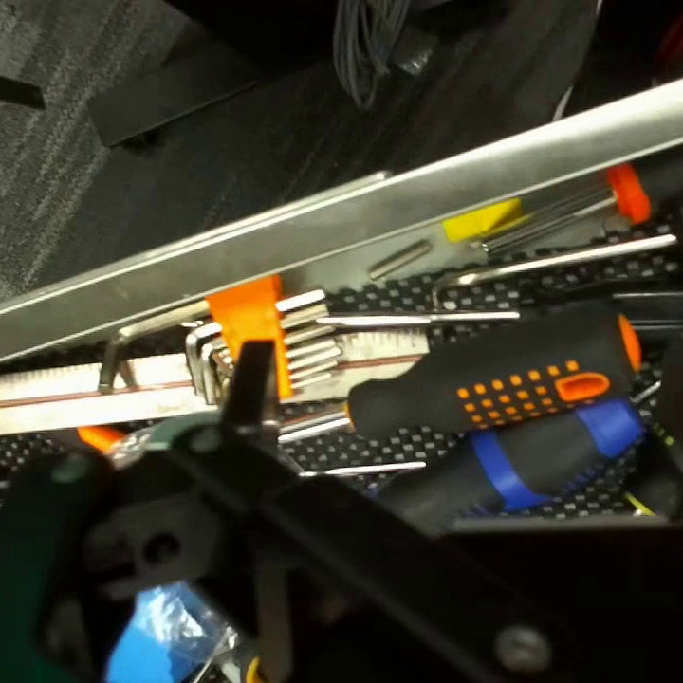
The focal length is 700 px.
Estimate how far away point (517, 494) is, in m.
0.25
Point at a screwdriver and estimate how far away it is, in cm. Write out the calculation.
Pixel: (553, 361)
Opposite edges: (448, 344), (470, 430)
Apparent span = sqrt((470 - 448)^2 + (430 - 344)^2) = 89 px
True span: about 3.2 cm
Distance = focal length * true span / apparent span = 700 * 3.2 / 89 = 25.2 cm
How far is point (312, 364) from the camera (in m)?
0.28
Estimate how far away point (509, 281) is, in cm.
26.9
